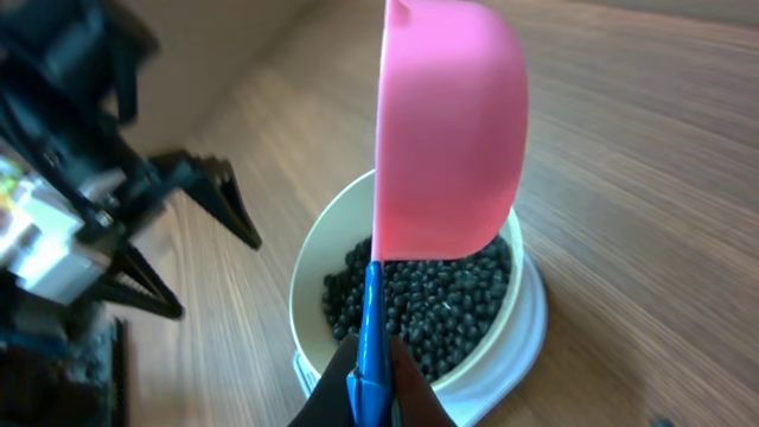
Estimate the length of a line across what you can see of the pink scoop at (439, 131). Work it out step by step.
True span ≈ 3.8 cm
Opposite edges: (378, 128), (526, 136)
Apparent span = √((526 − 378)² + (136 − 128)²) = 148 px
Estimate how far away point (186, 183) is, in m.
0.265
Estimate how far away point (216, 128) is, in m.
0.797
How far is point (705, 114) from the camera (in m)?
0.289
